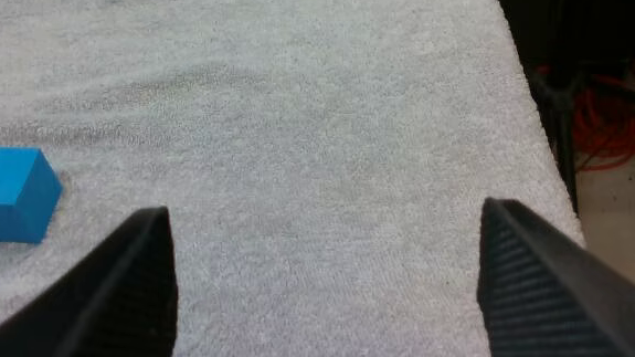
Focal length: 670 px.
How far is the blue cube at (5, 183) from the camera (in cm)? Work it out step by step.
Physical size ~ 5.1 cm
Edges: (2, 239), (7, 148)
Size in pixels = sqrt((7 - 2)**2 + (239 - 148)**2) = 91 px
Depth = focal length * physical size / size in pixels = 670 * 5.1 / 91 = 37.5 cm
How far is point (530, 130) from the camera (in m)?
0.406
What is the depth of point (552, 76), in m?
0.930
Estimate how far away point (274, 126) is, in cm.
42.4
